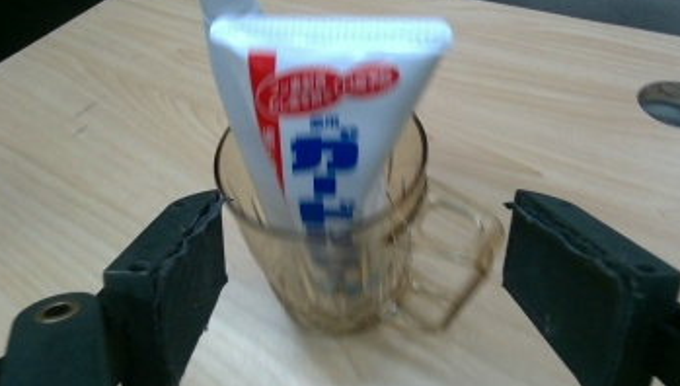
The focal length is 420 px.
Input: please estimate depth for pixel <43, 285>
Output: 9.5 in
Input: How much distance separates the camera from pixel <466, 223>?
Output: 9.6 in
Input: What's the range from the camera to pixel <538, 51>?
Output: 13.2 in
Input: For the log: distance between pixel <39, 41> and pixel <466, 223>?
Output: 17.9 in
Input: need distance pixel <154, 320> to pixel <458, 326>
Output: 6.8 in
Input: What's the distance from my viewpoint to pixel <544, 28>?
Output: 13.9 in
